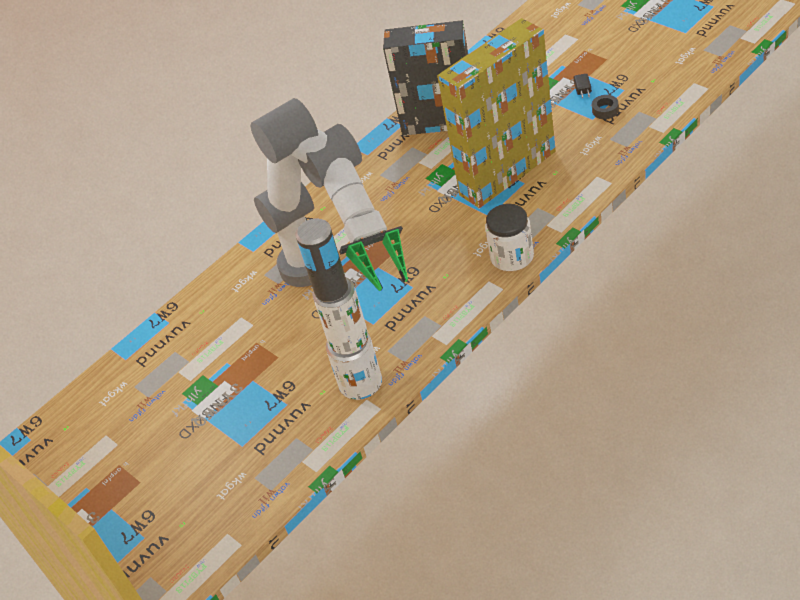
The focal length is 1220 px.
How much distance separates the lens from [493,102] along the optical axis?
2.141 m

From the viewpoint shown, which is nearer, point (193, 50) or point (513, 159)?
point (513, 159)

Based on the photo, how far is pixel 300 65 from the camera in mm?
3723

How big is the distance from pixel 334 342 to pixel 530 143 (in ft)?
1.996

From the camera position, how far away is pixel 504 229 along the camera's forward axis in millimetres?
2084

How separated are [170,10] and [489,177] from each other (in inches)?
84.90

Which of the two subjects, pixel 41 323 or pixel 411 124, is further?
pixel 41 323

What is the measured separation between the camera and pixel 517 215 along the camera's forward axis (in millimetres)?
2101

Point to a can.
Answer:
(356, 371)

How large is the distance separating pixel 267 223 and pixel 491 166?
1.396 feet

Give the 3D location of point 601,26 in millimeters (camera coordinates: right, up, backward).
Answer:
(425, 577, -2575)

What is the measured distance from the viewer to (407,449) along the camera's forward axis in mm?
2709

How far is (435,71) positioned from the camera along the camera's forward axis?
2.325 metres

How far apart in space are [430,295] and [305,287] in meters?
0.234

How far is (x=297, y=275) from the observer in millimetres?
2190

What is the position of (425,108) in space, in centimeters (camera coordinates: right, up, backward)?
(5.0, 37.5, -239.3)

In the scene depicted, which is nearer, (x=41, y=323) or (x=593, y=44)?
(x=593, y=44)

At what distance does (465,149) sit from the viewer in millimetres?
2175
